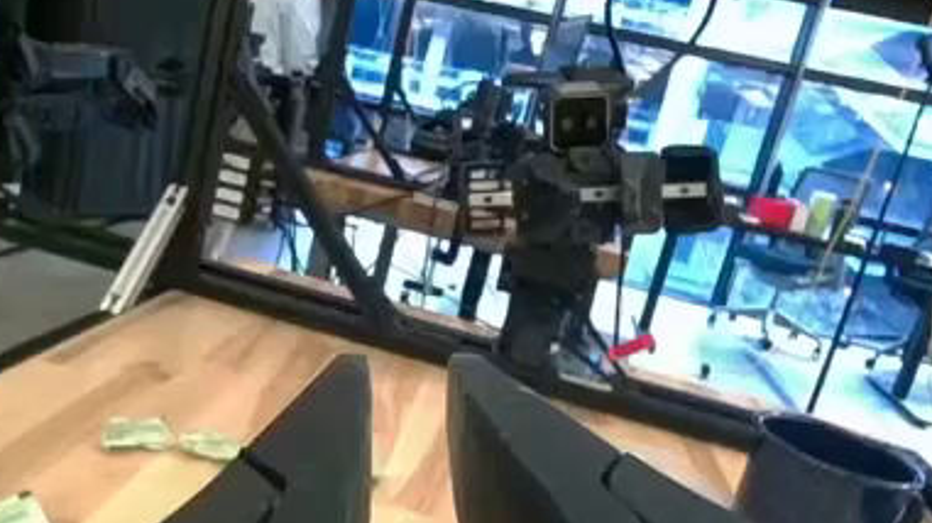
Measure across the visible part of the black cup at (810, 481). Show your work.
Physical size ≈ 11.9 cm
Opposite edges: (750, 461), (921, 520)
Size in the image = √((921 − 750)² + (520 − 461)²) = 181 px
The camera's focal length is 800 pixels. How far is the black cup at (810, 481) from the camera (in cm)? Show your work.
Distance = focal length × physical size ÷ size in the image = 800 × 11.9 ÷ 181 = 52.6 cm
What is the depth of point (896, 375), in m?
3.797
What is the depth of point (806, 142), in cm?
383.9
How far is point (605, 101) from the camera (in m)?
0.595
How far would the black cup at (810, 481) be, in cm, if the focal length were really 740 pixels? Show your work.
Distance = focal length × physical size ÷ size in the image = 740 × 11.9 ÷ 181 = 48.7 cm
